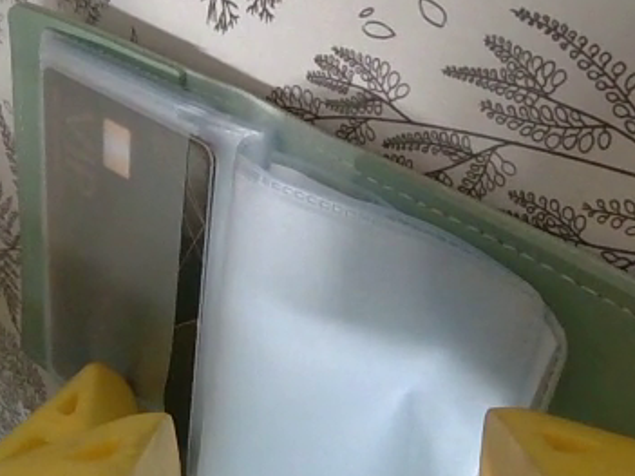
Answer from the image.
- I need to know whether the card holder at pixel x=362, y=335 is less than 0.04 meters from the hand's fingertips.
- Yes
